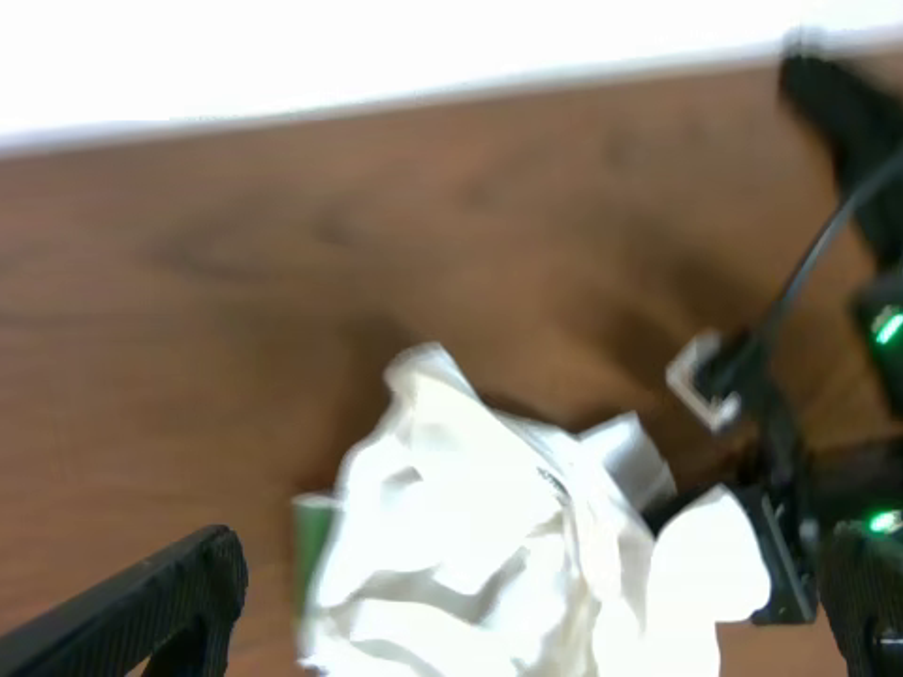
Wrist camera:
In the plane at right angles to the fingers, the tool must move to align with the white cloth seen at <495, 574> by 2.0 cm to the left and 17.4 cm down.
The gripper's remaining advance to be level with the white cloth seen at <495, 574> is 15.7 cm.
